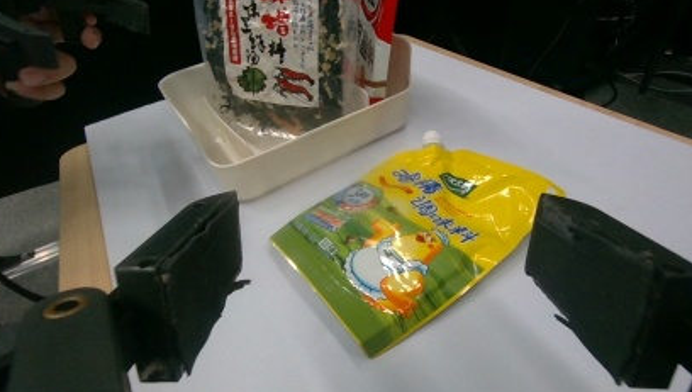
Input: For this image, determine the depth of the cream tray at pixel x=312, y=146. Give it in millimeters. Use a full sentence.
Output: From the viewpoint of this photo, the cream tray at pixel x=312, y=146 is 349 millimeters away.
Input: How far away does the surface at x=307, y=294 sit from the point where this was shot (millimeters)? Use a full sentence.
Output: The distance from the camera to the surface at x=307, y=294 is 269 millimeters.
Input: Not the pixel distance, the real one: how far is the surface at x=382, y=29 from the cream tray at pixel x=312, y=146 (millimeters)? Reply in plain English.
Output: Straight-line distance, the surface at x=382, y=29 to the cream tray at pixel x=312, y=146: 121 millimeters.
